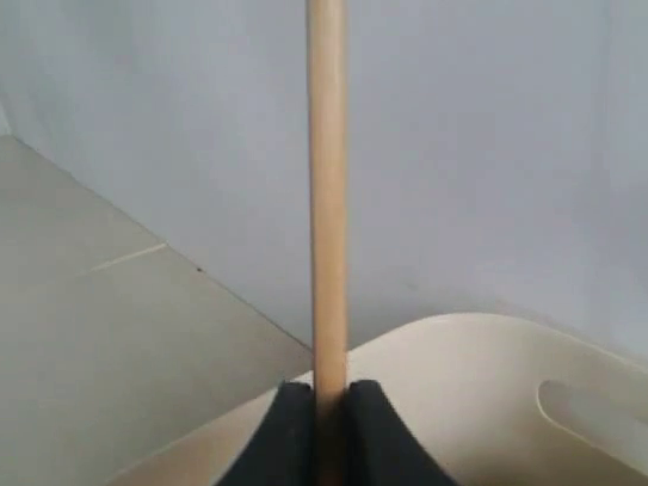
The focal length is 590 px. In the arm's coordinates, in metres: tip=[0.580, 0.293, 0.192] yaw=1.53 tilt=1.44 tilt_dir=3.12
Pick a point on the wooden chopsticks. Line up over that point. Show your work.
Wooden chopsticks: pixel (327, 177)
Going straight down, the gripper lands at: (328, 425)
Gap right in the image ≈ 0.007 m
Gap up in the image ≈ 0.006 m
Image right, in the arm's axes = (cos(yaw), sin(yaw)) = (cos(1.53), sin(1.53)) = (0.041, 0.999)
Image up, in the arm's axes = (-sin(yaw), cos(yaw)) = (-0.999, 0.041)
Move = gap right · image right + gap up · image up = 0.007 · (0.041, 0.999) + 0.006 · (-0.999, 0.041) = (-0.006, 0.007) m
New position = tip + move = (0.580, 0.293) + (-0.006, 0.007) = (0.574, 0.300) m
Length of the move = √((-0.006)² + 0.007²) = 0.009 m
Lined up already (within 0.02 m)? 0.009 < 0.02, so yes
